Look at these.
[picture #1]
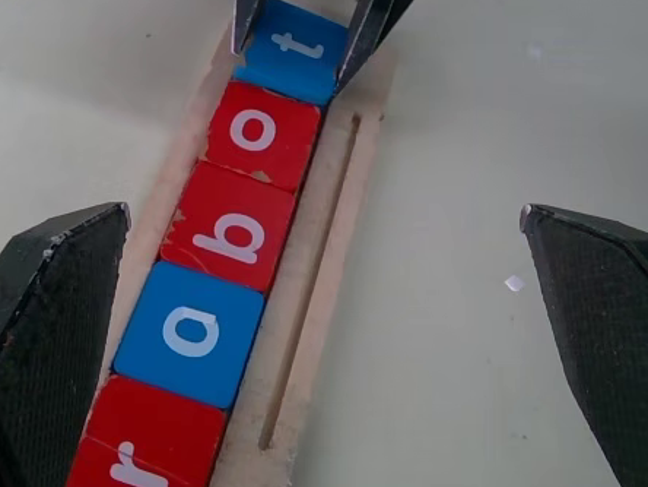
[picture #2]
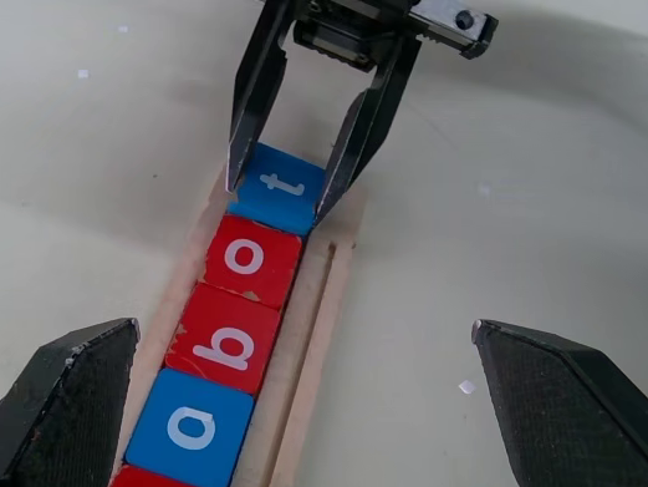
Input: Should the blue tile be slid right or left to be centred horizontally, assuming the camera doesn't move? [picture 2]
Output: right
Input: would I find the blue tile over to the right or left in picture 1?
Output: left
